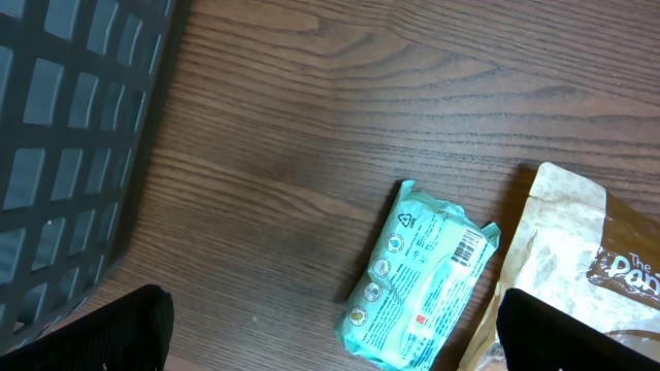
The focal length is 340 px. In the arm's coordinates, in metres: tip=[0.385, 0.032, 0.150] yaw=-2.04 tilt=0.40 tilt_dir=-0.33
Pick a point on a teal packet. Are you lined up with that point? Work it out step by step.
Teal packet: pixel (434, 248)
Going straight down, the gripper lands at: (341, 219)
Gap right in the image ≈ 0.064 m
Gap up in the image ≈ -0.015 m
Image right, in the arm's axes = (cos(yaw), sin(yaw)) = (cos(-2.04), sin(-2.04)) = (-0.452, -0.892)
Image up, in the arm's axes = (-sin(yaw), cos(yaw)) = (0.892, -0.452)
Move = gap right × image right + gap up × image up = 0.064 × (-0.452, -0.892) + (-0.015) × (0.892, -0.452) = (-0.042, -0.050) m
Target = tip + move = (0.385, 0.032) + (-0.042, -0.050) = (0.343, -0.018) m
Distance to move = √((-0.042)² + (-0.050)²) = 0.065 m
Lined up (within 0.02 m)? 0.065 ≥ 0.02, so no
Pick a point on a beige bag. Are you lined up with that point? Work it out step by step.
Beige bag: pixel (583, 256)
Going straight down, the gripper lands at: (341, 219)
Gap right in the image ≈ 0.145 m
Gap up in the image ≈ -0.012 m
Image right, in the arm's axes = (cos(yaw), sin(yaw)) = (cos(-2.04), sin(-2.04)) = (-0.452, -0.892)
Image up, in the arm's axes = (-sin(yaw), cos(yaw)) = (0.892, -0.452)
Move = gap right × image right + gap up × image up = 0.145 × (-0.452, -0.892) + (-0.012) × (0.892, -0.452) = (-0.076, -0.124) m
Target = tip + move = (0.385, 0.032) + (-0.076, -0.124) = (0.309, -0.092) m
Distance to move = √((-0.076)² + (-0.124)²) = 0.145 m
Lined up (within 0.02 m)? 0.145 ≥ 0.02, so no
